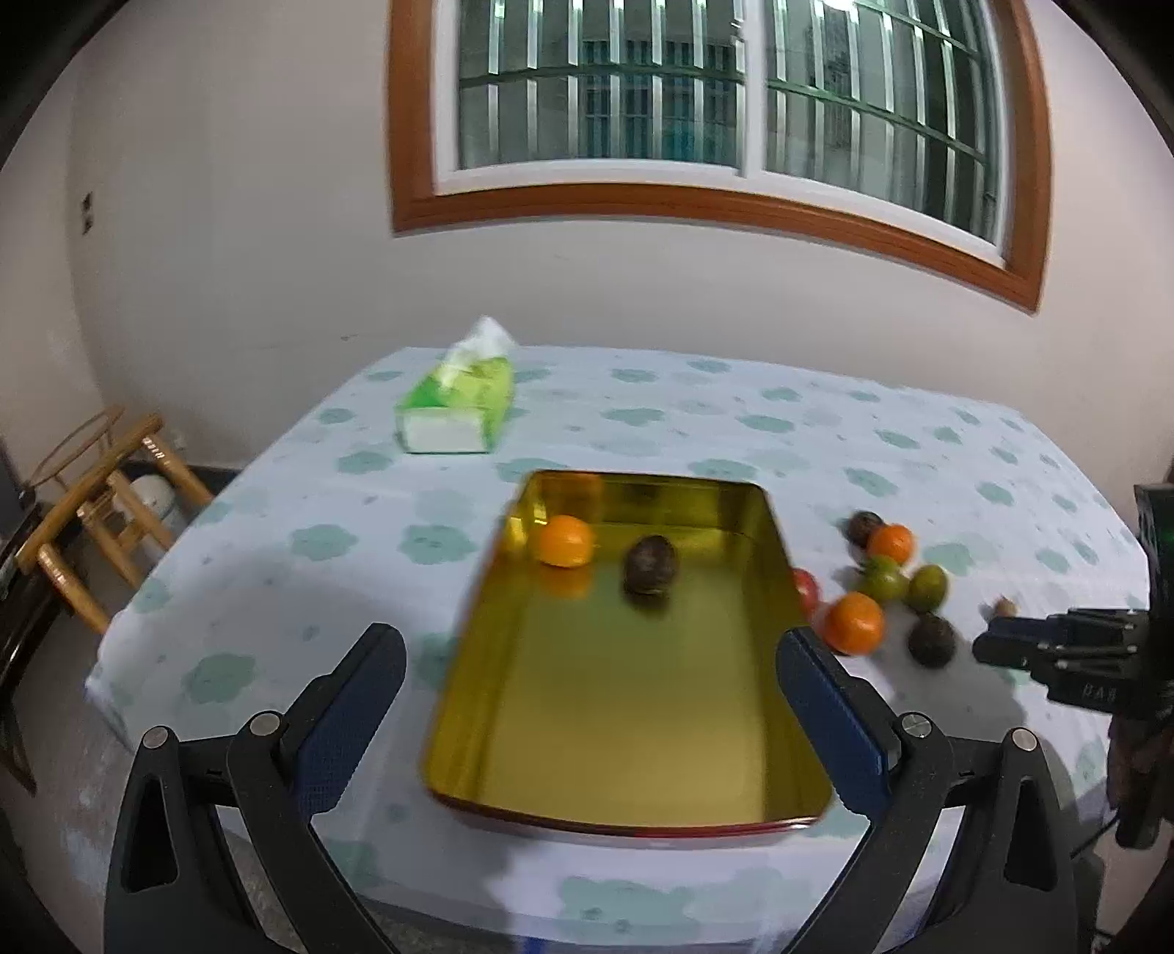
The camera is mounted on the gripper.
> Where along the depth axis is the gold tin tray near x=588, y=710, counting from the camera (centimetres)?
roughly 22.7 centimetres
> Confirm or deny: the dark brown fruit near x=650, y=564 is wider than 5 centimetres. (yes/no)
no
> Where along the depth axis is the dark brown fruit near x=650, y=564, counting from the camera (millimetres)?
roughly 286 millimetres
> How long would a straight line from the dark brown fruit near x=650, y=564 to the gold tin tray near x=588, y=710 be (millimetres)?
roughly 102 millimetres
